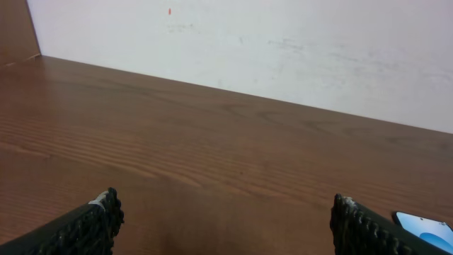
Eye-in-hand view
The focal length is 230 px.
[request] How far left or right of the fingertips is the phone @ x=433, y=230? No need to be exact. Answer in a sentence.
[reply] To line the gripper up with the phone @ x=433, y=230, it needs to move 277 millimeters right.
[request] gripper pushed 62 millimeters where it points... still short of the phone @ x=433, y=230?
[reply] yes
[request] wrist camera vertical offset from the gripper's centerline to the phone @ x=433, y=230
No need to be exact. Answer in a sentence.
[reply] To line the gripper up with the phone @ x=433, y=230 in its own frame, it must move 188 millimeters down.
